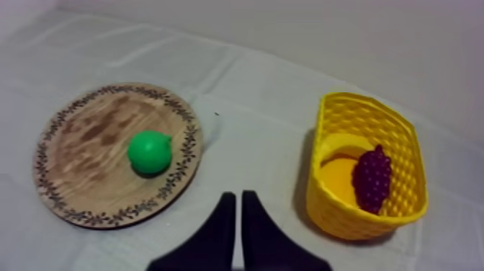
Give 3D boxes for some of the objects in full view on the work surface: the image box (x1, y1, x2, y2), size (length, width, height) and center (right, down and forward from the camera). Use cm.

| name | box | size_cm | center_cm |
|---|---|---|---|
| yellow basket | [306, 92, 428, 240] | [22.3, 18.5, 10.3] | [18.1, 5.1, 39.4] |

